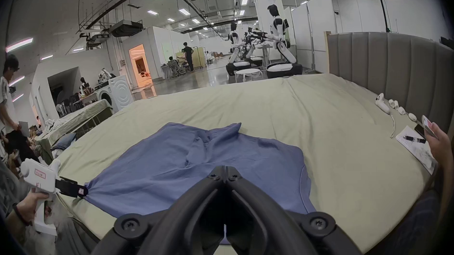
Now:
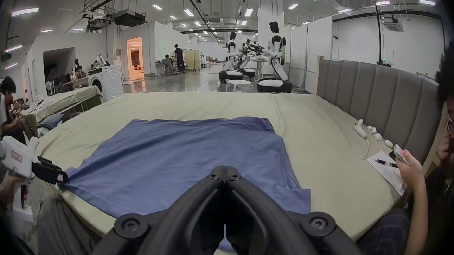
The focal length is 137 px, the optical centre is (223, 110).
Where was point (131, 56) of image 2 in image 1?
[136, 64]
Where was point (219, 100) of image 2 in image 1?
[230, 93]
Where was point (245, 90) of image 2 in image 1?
[255, 78]
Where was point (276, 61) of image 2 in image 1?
[282, 44]
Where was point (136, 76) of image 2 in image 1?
[144, 83]
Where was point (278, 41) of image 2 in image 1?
[280, 24]
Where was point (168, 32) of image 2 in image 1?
[168, 34]
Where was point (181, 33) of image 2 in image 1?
[181, 34]
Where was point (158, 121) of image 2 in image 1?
[169, 125]
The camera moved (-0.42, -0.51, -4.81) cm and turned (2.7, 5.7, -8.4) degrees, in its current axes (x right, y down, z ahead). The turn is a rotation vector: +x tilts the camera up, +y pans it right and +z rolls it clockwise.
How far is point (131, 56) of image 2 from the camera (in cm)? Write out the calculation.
Same point in image 1: (136, 64)
Lens distortion: too large to triangulate
Estimated depth ≈ 651.3 cm
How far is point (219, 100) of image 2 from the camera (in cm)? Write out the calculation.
Same point in image 1: (230, 93)
Lens distortion: small
With the camera's turn undone = (230, 93) rotated by (-2.7, -5.7, 8.4) degrees = (218, 100)
Shift in x = 218 - 219 = -1 px, too small to triangulate
Estimated depth ≈ 92.1 cm
